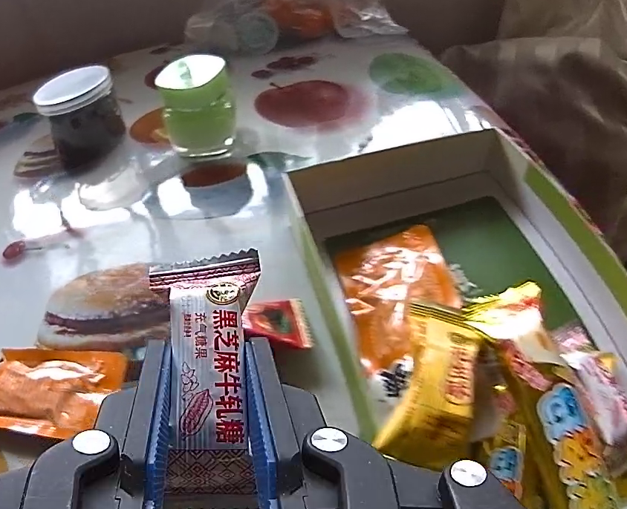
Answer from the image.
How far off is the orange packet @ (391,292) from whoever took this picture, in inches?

8.9 inches

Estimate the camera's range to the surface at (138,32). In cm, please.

52.4 centimeters

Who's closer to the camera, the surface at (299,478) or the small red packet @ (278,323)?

the surface at (299,478)

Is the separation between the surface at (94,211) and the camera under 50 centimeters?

yes

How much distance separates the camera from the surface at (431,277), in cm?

22.5 centimeters

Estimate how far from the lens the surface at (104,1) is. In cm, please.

48.6 centimeters

